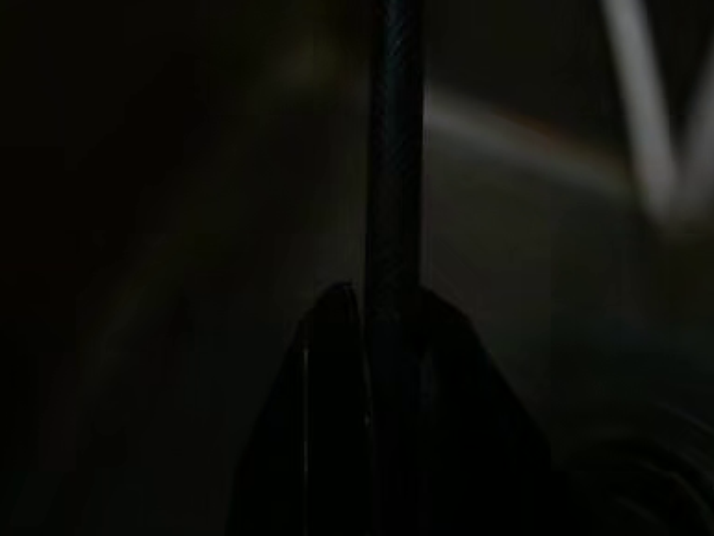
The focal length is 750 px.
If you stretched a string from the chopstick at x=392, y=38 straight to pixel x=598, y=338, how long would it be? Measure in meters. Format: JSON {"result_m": 0.259}
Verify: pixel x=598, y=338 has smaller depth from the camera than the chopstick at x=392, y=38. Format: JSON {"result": false}
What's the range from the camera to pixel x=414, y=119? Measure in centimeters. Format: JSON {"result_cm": 9.2}
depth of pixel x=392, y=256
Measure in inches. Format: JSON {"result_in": 3.7}
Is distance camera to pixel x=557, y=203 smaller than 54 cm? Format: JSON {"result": true}
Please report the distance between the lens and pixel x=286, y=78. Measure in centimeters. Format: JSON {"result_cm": 32.1}
